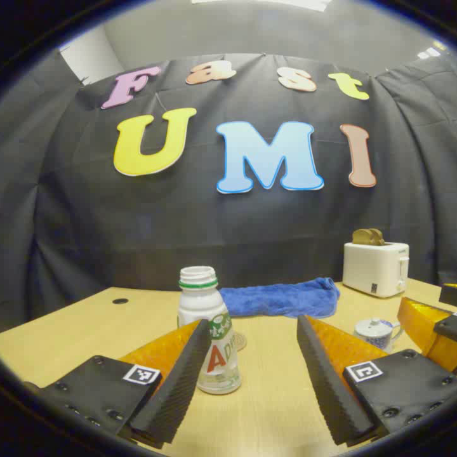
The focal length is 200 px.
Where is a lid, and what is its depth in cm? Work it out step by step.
Location: (198, 277)
Edges: (179, 277), (216, 277)
Size in pixels = 216 - 179 = 37 px
Real size ≈ 3.8 cm
Depth = focal length × real size / size in pixels = 200 × 3.8 / 37 = 20.5 cm
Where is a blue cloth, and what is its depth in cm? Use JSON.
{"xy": [308, 299], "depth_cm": 50.9}
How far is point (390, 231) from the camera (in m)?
0.692
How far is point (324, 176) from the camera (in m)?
0.678
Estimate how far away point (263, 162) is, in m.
0.665
